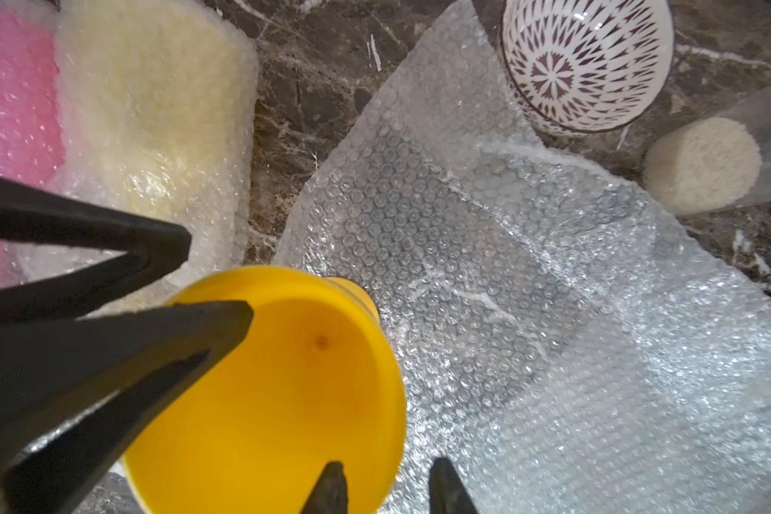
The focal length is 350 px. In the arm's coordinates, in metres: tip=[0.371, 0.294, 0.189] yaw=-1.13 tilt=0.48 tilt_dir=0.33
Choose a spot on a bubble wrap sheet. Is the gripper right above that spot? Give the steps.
Bubble wrap sheet: pixel (635, 406)
Where the gripper would land: (375, 354)
Offset right in the picture ~ 0.207 m
Offset up in the picture ~ -0.039 m
Picture right, in the arm's axes = (cos(yaw), sin(yaw)) = (cos(-1.13), sin(-1.13)) = (0.427, -0.904)
Picture up, in the arm's axes = (-sin(yaw), cos(yaw)) = (0.904, 0.427)
Move = offset right * picture right + offset up * picture up = 0.207 * (0.427, -0.904) + (-0.039) * (0.904, 0.427) = (0.053, -0.204) m
Goal = tip + move = (0.371, 0.294) + (0.053, -0.204) = (0.424, 0.090) m
Distance to move = sqrt(0.053**2 + (-0.204)**2) = 0.211 m
Lined up (within 0.02 m)? 0.211 >= 0.02, so no
